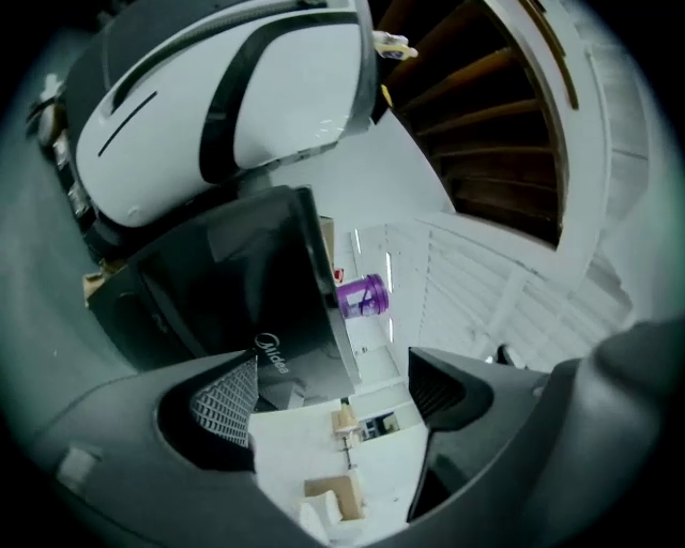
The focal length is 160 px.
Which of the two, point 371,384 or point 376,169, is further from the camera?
point 371,384

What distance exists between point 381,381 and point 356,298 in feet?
20.987

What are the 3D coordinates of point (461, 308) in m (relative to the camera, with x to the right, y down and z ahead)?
(1.951, 0.590, 2.201)

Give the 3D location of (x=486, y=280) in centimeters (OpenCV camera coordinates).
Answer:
(185.1, 11.3, 163.3)

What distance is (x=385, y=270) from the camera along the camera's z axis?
4993mm

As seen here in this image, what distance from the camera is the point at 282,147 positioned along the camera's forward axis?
0.349m

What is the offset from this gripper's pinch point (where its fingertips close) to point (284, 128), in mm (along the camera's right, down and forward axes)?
(-136, -382, 177)

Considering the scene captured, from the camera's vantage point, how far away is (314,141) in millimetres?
394

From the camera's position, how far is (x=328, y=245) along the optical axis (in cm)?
141.4

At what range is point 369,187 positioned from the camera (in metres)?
1.517

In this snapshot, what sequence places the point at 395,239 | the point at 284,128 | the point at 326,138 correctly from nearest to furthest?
the point at 284,128
the point at 326,138
the point at 395,239

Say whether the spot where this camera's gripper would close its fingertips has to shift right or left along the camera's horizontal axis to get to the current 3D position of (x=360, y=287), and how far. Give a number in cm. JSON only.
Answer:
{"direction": "right", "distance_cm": 6.5}

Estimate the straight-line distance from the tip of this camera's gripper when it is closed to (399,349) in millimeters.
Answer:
6793

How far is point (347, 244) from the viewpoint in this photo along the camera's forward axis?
7.799 metres

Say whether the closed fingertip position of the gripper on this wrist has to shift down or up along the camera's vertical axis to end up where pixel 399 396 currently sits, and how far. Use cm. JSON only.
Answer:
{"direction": "down", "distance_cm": 439.7}

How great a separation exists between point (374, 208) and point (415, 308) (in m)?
3.176

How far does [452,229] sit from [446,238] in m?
0.519

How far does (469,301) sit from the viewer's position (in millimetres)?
2011

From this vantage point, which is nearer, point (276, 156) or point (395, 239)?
point (276, 156)

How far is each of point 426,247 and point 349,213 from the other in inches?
74.50

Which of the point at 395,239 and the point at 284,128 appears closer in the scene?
the point at 284,128

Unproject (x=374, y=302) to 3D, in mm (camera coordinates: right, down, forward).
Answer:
(121, 108, 561)

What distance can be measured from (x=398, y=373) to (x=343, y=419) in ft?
9.507

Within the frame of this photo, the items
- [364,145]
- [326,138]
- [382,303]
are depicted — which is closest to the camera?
[326,138]

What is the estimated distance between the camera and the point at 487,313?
5.519ft

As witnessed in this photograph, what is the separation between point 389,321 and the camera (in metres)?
5.988

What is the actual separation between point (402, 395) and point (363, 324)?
3.298m
